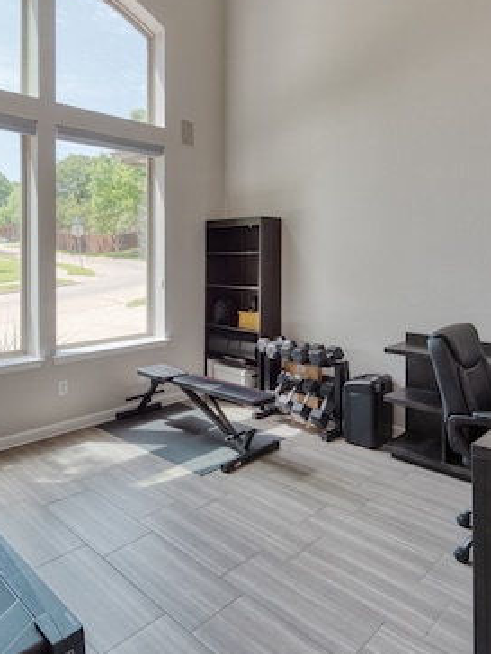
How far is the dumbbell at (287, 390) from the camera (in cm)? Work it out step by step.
Endpoints: (296, 373), (281, 412)
True size ≈ 36.3 cm
Size in the image = √((296 - 281)² + (412 - 373)²) = 42 px
Focal length ≈ 500 px
Depth = focal length · true size / size in the image = 500 · 36.3 / 42 = 432.1 cm
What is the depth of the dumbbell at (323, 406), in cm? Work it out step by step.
Endpoints: (333, 383), (314, 427)
True size ≈ 38.0 cm
Size in the image = √((333 - 314)² + (427 - 383)²) = 48 px
Depth = focal length · true size / size in the image = 500 · 38.0 / 48 = 395.8 cm
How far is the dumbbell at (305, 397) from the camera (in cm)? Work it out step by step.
Endpoints: (309, 379), (303, 420)
True size ≈ 35.3 cm
Size in the image = √((309 - 303)² + (420 - 379)²) = 41 px
Depth = focal length · true size / size in the image = 500 · 35.3 / 41 = 430.5 cm
